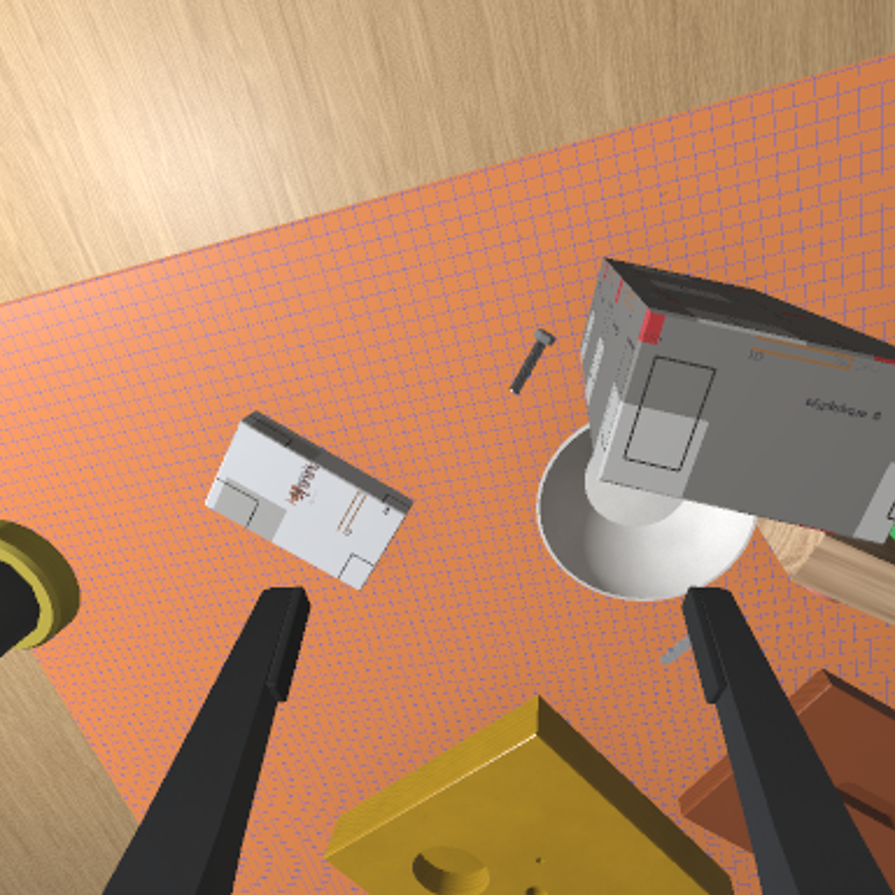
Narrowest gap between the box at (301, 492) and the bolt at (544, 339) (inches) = 3.4
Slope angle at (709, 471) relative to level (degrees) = 0
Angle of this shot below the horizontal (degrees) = 66
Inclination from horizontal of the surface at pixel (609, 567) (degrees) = 58
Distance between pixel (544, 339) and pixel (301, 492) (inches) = 6.1
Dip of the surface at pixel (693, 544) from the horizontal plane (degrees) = 52
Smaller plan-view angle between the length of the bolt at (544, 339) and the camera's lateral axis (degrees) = 64
